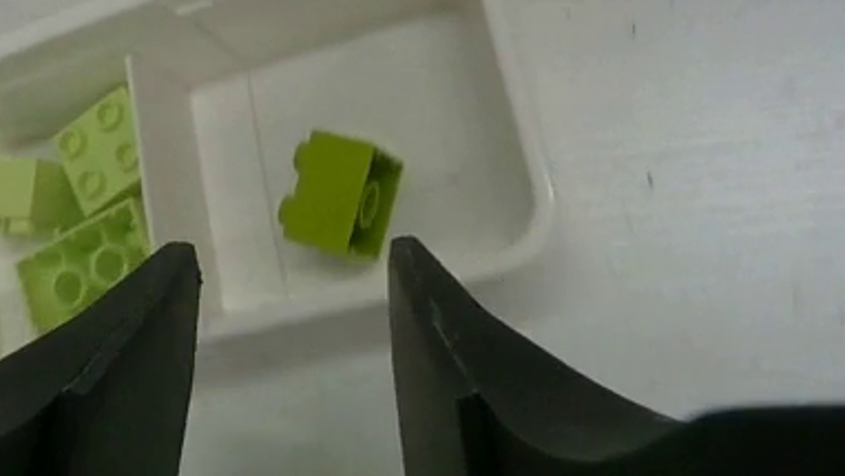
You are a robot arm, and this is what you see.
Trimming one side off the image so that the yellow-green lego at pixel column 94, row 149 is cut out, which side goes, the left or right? Left.
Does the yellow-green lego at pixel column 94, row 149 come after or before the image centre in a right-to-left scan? After.
